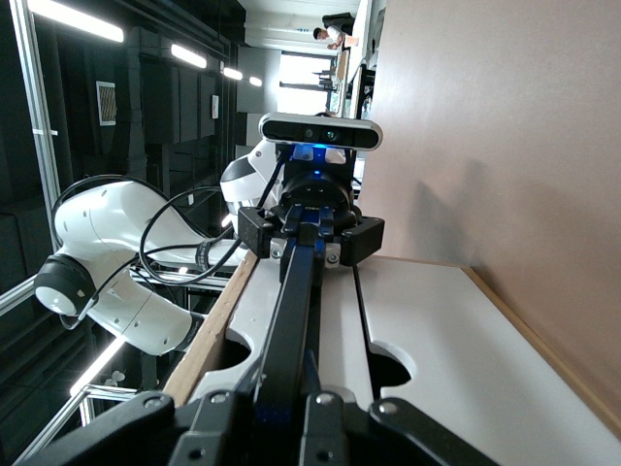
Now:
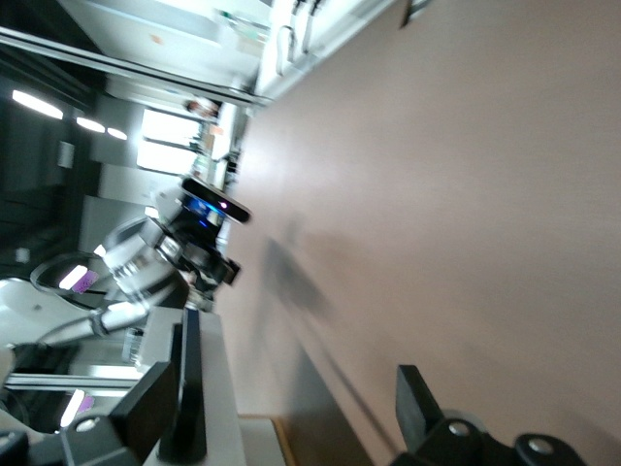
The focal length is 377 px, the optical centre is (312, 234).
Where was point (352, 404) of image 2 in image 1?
out of view
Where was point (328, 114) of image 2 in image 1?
out of view
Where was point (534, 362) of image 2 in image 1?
out of view
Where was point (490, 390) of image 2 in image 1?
out of view
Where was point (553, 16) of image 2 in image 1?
out of view
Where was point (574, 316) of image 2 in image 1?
out of view
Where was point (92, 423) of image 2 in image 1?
on the gripper
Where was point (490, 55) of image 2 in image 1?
out of view
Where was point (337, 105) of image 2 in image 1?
out of view
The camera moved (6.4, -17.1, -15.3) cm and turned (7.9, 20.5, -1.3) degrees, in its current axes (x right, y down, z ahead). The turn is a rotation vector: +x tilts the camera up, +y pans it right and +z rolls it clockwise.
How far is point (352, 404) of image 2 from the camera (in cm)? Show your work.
Same point in image 1: out of view, so can't triangulate
Depth ~ 33.6 cm
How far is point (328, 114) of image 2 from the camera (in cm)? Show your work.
Same point in image 1: out of view, so can't triangulate
Depth ~ 53.2 cm
